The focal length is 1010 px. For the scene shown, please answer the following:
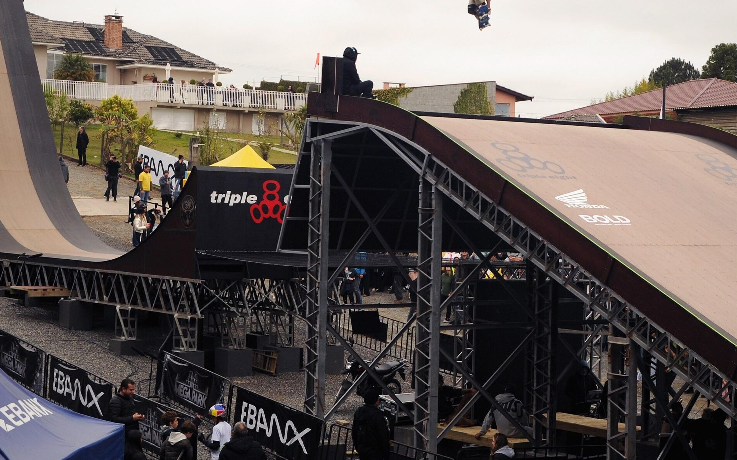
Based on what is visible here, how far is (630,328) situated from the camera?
12.1 m

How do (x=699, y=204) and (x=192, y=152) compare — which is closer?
(x=699, y=204)

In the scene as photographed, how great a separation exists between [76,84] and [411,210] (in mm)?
50295

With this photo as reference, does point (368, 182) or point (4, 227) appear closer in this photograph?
point (368, 182)

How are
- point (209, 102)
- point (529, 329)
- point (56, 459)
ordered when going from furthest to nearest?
point (209, 102) → point (529, 329) → point (56, 459)

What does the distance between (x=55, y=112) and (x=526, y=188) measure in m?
47.8

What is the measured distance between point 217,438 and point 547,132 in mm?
7870

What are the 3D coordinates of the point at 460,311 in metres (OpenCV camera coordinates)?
(2.50, 2.24, 27.63)

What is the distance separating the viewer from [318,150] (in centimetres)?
1773

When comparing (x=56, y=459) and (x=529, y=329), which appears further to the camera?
(x=529, y=329)

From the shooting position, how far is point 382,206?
64.0 ft

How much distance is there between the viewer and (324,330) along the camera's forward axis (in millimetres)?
17323

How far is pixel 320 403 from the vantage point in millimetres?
17185

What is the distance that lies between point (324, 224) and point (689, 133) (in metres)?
8.11

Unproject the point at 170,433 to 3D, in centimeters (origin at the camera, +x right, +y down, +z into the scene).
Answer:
(-258, 266, 1307)

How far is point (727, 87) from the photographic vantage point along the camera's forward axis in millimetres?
56241

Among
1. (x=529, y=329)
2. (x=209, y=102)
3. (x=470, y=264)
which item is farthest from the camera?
(x=209, y=102)

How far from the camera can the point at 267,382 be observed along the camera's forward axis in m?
22.3

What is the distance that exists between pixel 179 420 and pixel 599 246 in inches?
239

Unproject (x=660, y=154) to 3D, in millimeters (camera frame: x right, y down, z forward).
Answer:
(5087, -1317, 17707)

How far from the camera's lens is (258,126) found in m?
69.1

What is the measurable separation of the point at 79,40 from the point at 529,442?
68.3 metres

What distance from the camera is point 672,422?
1312cm
